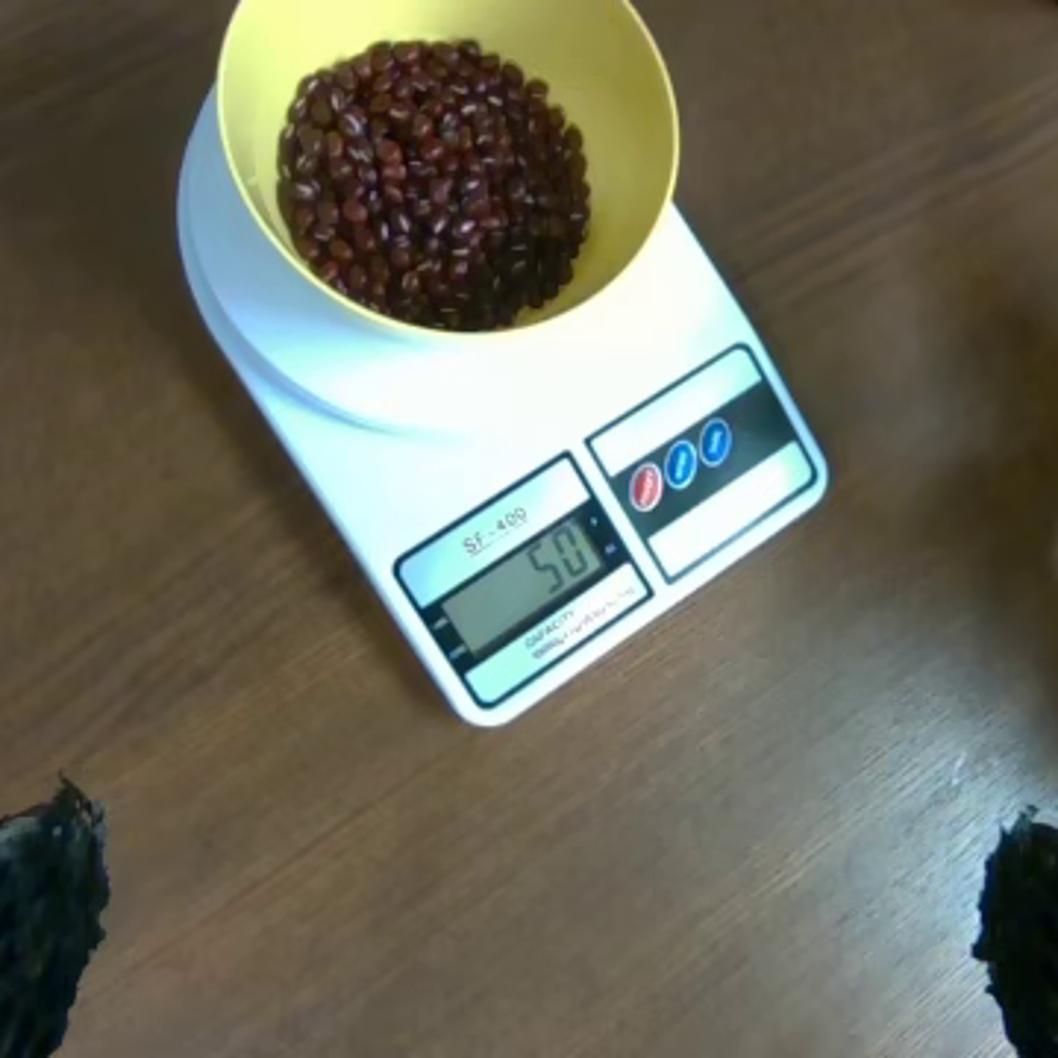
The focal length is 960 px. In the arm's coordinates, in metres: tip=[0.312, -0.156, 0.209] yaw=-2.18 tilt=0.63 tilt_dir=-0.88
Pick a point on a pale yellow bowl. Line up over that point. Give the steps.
Pale yellow bowl: pixel (260, 63)
Where the gripper would land: (425, 730)
Gap right in the picture ~ -0.053 m
Gap up in the picture ~ 0.176 m
Picture right, in the arm's axes = (cos(yaw), sin(yaw)) = (cos(-2.18), sin(-2.18)) = (-0.572, -0.820)
Picture up, in the arm's axes = (-sin(yaw), cos(yaw)) = (0.820, -0.572)
Move = gap right * picture right + gap up * picture up = -0.053 * (-0.572, -0.820) + 0.176 * (0.820, -0.572) = (0.175, -0.057) m
Goal = tip + move = (0.312, -0.156) + (0.175, -0.057) = (0.487, -0.213) m
Distance to move = sqrt(0.175**2 + (-0.057)**2) = 0.184 m
Lined up to begin with (within 0.02 m)? 0.184 >= 0.02, so no
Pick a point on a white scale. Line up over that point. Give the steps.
White scale: pixel (553, 468)
Where the gripper would land: (425, 730)
Gap right in the picture ~ 0.037 m
Gap up in the picture ~ 0.083 m
Picture right, in the arm's axes = (cos(yaw), sin(yaw)) = (cos(-2.18), sin(-2.18)) = (-0.572, -0.820)
Picture up, in the arm's axes = (-sin(yaw), cos(yaw)) = (0.820, -0.572)
Move = gap right * picture right + gap up * picture up = 0.037 * (-0.572, -0.820) + 0.083 * (0.820, -0.572) = (0.047, -0.078) m
Goal = tip + move = (0.312, -0.156) + (0.047, -0.078) = (0.359, -0.234) m
Distance to move = sqrt(0.047**2 + (-0.078)**2) = 0.091 m
Lined up to begin with (within 0.02 m)? 0.091 >= 0.02, so no
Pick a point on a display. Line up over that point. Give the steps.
Display: pixel (553, 562)
Where the gripper would land: (425, 730)
Gap right in the picture ~ 0.038 m
Gap up in the picture ~ 0.054 m
Picture right, in the arm's axes = (cos(yaw), sin(yaw)) = (cos(-2.18), sin(-2.18)) = (-0.572, -0.820)
Picture up, in the arm's axes = (-sin(yaw), cos(yaw)) = (0.820, -0.572)
Move = gap right * picture right + gap up * picture up = 0.038 * (-0.572, -0.820) + 0.054 * (0.820, -0.572) = (0.023, -0.062) m
Goal = tip + move = (0.312, -0.156) + (0.023, -0.062) = (0.335, -0.218) m
Distance to move = sqrt(0.023**2 + (-0.062)**2) = 0.066 m
Lined up to begin with (within 0.02 m)? 0.066 >= 0.02, so no
